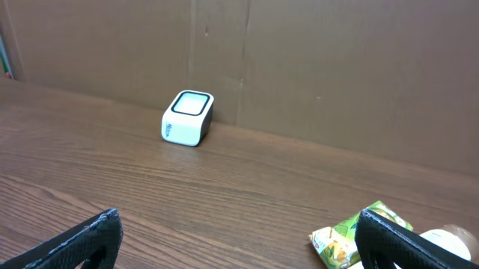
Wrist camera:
My fingers vs the green packet: how far apart, left to right?
Options: right 11.0 centimeters | left 11.0 centimeters
-> right 11.0 centimeters
Tell me whether the jaws would still fall short of the green packet once pushed 8 centimeters along their axis.
Options: Yes | No
-> Yes
